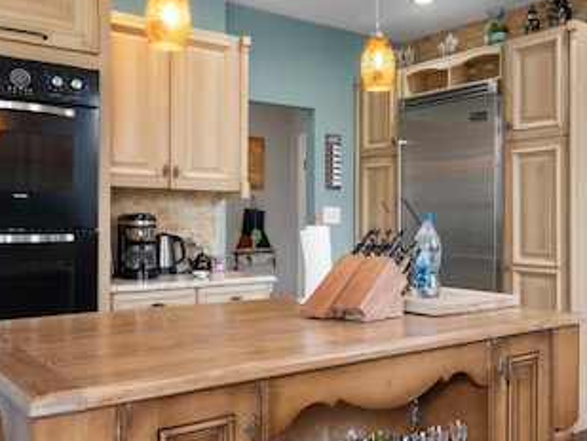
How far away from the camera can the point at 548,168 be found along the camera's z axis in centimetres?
364

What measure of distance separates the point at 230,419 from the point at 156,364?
0.19 m

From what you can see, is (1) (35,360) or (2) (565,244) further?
(2) (565,244)

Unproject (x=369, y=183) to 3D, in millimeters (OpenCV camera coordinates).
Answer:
(610, -292, 4975)

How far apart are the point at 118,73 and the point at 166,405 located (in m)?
2.61

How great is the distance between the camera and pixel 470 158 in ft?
13.4

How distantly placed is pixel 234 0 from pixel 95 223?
2.07 meters

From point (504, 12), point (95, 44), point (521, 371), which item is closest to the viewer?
point (521, 371)

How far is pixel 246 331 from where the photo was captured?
175cm

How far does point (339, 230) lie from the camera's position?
5.02 metres

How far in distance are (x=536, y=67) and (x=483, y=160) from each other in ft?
2.13

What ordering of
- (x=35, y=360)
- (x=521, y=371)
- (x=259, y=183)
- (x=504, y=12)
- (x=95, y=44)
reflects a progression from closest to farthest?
(x=35, y=360), (x=521, y=371), (x=95, y=44), (x=504, y=12), (x=259, y=183)

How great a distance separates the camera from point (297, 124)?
6633mm

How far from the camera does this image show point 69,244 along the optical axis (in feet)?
9.96

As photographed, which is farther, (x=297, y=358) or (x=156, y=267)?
(x=156, y=267)

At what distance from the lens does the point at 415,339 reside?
1.61 meters

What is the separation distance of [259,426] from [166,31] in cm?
134

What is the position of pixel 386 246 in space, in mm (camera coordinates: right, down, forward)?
(315, 86, 2100)

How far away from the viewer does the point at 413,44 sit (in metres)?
5.30

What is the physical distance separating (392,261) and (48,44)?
2009mm

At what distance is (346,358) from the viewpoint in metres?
1.48

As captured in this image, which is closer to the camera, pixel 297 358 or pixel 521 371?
pixel 297 358

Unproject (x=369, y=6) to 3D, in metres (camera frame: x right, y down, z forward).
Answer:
(0.55, -1.51, 4.46)
